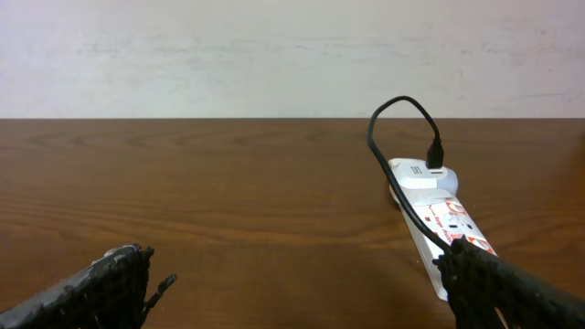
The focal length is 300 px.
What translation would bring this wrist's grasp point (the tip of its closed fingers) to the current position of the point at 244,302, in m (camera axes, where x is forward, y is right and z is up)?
(0.176, -0.041, -0.092)

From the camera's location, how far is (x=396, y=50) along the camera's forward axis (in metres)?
0.550

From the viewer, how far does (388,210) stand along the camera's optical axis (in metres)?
0.372

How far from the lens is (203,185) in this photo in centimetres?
43.0

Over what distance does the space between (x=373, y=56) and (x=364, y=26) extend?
0.056 meters

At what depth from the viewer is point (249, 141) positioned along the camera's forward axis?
0.543m

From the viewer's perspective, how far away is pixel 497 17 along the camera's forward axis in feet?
1.683

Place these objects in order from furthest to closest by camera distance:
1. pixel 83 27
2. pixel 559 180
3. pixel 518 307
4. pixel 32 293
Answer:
pixel 83 27 > pixel 559 180 > pixel 32 293 > pixel 518 307

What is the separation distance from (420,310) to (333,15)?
1.553 ft

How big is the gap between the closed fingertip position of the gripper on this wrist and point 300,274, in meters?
0.213

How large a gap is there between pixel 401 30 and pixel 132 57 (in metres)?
0.509

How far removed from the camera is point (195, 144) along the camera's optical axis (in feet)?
1.766

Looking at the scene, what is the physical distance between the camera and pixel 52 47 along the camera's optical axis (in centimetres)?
57.0

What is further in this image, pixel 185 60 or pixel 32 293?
pixel 185 60

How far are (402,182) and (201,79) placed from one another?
1.442ft

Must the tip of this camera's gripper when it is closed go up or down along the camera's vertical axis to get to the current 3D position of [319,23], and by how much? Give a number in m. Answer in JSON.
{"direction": "up", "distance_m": 0.286}

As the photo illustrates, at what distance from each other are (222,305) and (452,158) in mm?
410

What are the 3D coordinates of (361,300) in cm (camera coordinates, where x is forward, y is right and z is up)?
(26.9, 6.5, -12.5)

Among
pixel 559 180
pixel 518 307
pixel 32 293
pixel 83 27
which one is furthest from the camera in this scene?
pixel 83 27

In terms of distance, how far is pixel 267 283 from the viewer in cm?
28.7

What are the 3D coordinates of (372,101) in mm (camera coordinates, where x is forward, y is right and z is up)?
(604, 169, 125)

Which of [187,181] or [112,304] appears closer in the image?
[112,304]

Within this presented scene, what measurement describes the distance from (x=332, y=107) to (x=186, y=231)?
390 millimetres

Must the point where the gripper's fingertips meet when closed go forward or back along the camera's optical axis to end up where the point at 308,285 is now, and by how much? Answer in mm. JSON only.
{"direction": "forward", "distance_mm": 189}

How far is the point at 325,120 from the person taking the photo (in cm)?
61.5

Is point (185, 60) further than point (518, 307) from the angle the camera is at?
Yes

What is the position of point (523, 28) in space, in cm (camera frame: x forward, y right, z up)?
(52.1, 41.4, 23.8)
